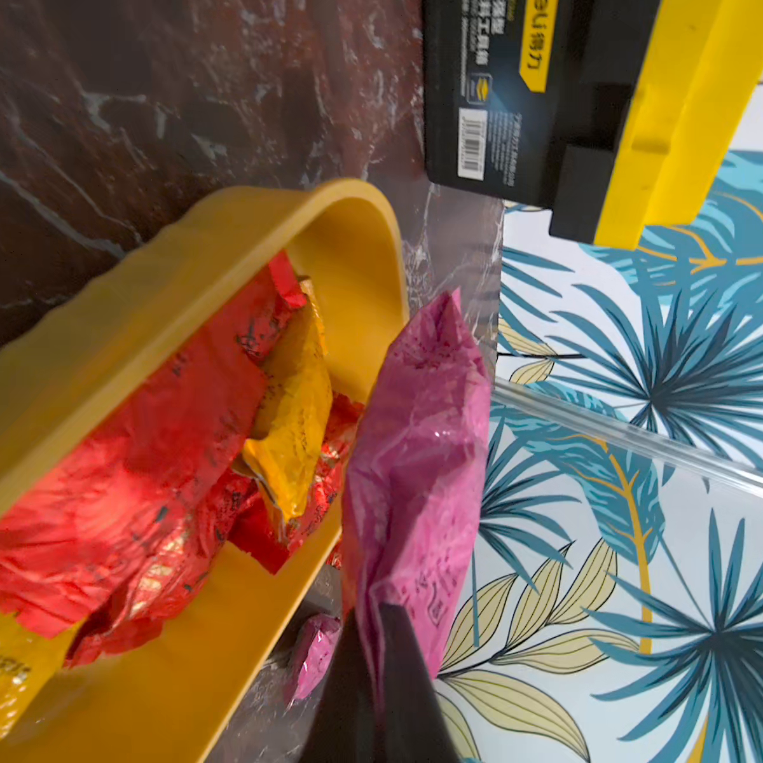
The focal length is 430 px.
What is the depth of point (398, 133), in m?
0.282
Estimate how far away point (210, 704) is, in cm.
19.1
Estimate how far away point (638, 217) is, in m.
0.250
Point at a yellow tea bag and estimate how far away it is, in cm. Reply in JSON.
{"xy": [280, 454], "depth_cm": 17.0}
